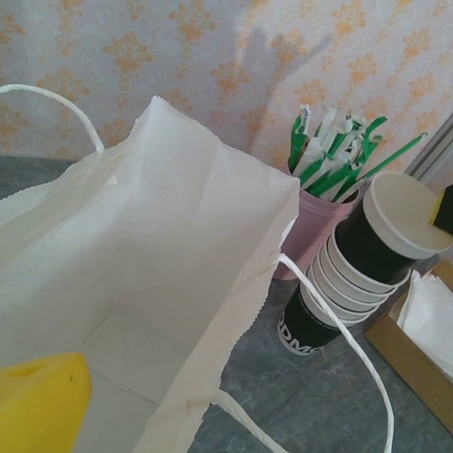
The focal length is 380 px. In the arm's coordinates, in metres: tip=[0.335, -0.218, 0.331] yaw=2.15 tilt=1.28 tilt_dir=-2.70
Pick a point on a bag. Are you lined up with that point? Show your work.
Bag: pixel (159, 239)
Where the gripper would land if lowered straight down: below the image
Gap right in the image ≈ -0.034 m
Gap up in the image ≈ 0.181 m
Image right, in the arm's axes = (cos(yaw), sin(yaw)) = (cos(2.15), sin(2.15)) = (-0.547, 0.837)
Image up, in the arm's axes = (-sin(yaw), cos(yaw)) = (-0.837, -0.547)
Move = gap right × image right + gap up × image up = -0.034 × (-0.547, 0.837) + 0.181 × (-0.837, -0.547) = (-0.133, -0.127) m
Goal = tip + move = (0.335, -0.218) + (-0.133, -0.127) = (0.202, -0.345) m
Distance to move = √((-0.133)² + (-0.127)²) = 0.184 m
Lined up (within 0.02 m)? 0.184 ≥ 0.02, so no
